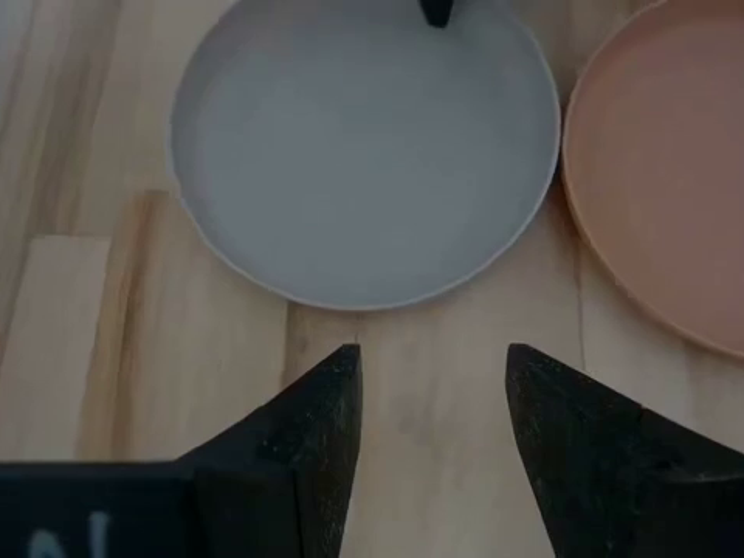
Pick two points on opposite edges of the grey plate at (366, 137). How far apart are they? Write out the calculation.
Actual span ~ 18.7 cm
Edge pixels: (171, 155), (555, 155)
Span in the image = 555 - 171 = 384 px
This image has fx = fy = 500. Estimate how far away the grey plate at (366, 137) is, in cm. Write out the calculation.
Distance from the camera = focal length * actual span / span in the image = 500 * 18.7 / 384 = 24.3 cm
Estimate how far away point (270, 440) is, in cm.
6.4
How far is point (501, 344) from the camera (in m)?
0.23
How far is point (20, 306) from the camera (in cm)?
23.8
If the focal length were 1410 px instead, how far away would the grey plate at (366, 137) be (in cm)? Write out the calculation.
Distance from the camera = focal length * actual span / span in the image = 1410 * 18.7 / 384 = 68.7 cm
